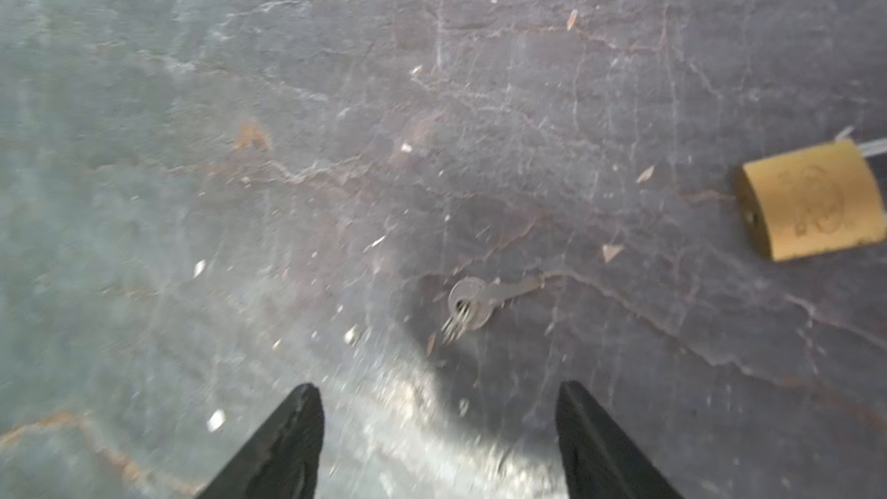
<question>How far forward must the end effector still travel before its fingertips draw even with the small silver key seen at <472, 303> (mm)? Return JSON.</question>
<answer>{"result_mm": 36}</answer>
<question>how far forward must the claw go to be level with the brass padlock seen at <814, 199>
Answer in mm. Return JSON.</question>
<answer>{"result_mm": 20}</answer>
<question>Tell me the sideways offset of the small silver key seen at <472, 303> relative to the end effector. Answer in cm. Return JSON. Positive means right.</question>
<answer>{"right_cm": 1.3}</answer>
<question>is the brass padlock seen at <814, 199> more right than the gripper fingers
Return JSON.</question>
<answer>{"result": true}</answer>
